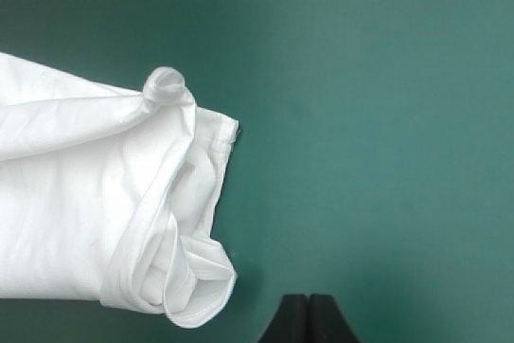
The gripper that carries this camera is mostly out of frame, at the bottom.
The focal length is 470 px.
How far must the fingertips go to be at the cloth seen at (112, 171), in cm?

23.7

